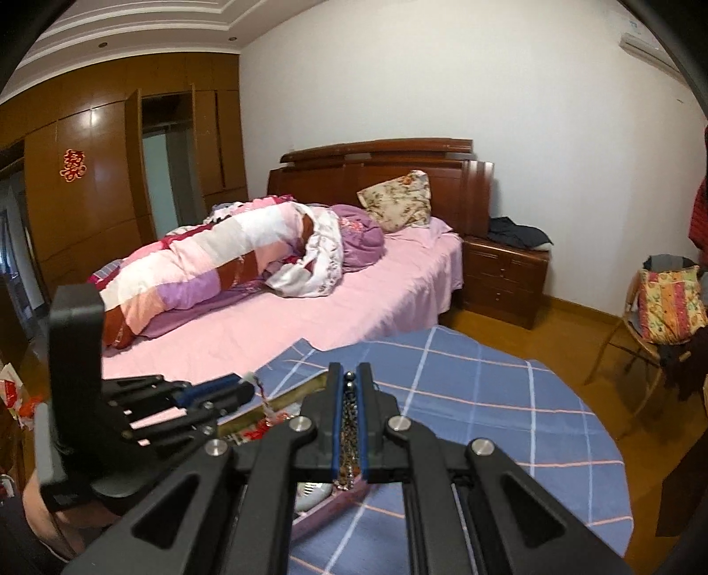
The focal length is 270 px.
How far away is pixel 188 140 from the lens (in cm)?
224.1

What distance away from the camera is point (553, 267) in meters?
1.46

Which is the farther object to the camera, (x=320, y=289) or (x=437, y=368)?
(x=320, y=289)

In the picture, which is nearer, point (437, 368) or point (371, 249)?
point (437, 368)

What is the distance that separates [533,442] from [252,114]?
11.390ft

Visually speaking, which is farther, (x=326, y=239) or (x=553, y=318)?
(x=553, y=318)

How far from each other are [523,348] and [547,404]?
1.18m

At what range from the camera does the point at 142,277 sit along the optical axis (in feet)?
2.42

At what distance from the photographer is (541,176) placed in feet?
4.17

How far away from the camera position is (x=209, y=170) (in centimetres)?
248.4

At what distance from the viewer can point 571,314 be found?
1441 millimetres

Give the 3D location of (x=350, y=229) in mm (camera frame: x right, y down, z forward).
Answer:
(24, -322, 1165)

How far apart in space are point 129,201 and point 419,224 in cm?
264.1

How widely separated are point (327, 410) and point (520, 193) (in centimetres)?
191.8

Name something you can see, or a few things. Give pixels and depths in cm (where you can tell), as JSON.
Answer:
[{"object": "tin", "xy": [292, 393], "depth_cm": 33.4}, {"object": "dark metallic bead necklace", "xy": [350, 425]}]

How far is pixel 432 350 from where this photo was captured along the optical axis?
42.8cm

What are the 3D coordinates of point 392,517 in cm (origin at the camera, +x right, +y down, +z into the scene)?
(4.9, 22.2, 21.2)

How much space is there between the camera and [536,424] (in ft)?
0.89
